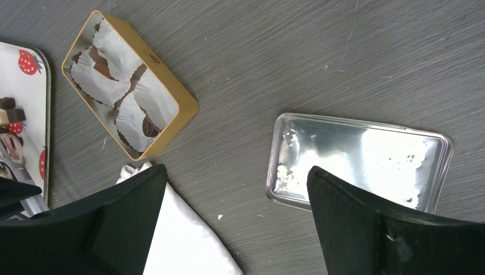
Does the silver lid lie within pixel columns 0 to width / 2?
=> no
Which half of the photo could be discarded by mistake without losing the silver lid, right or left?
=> left
